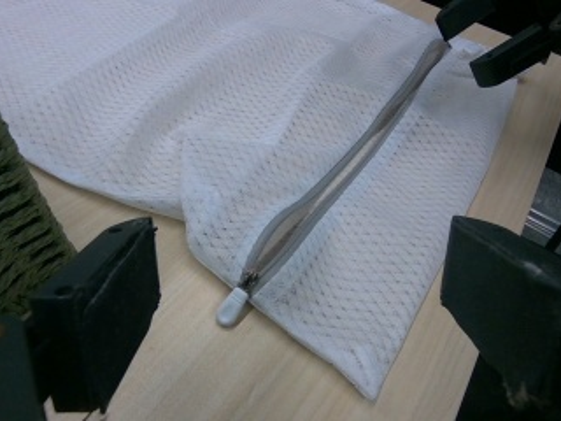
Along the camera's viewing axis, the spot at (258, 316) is 19 centimeters out.
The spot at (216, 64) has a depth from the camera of 33 centimeters.
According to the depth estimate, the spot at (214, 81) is 31 centimeters from the camera.
